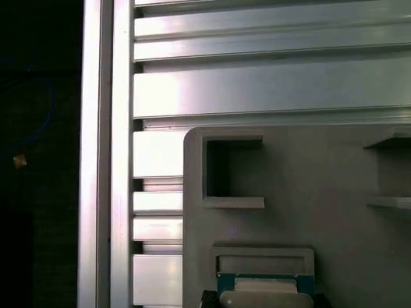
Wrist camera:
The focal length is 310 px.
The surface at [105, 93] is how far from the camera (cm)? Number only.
20.2
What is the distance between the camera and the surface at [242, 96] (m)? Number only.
0.193
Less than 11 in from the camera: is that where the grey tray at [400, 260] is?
Yep.
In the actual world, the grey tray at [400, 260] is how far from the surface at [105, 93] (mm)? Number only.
210
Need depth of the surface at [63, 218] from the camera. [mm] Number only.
1161
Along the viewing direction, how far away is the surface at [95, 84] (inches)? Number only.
7.9
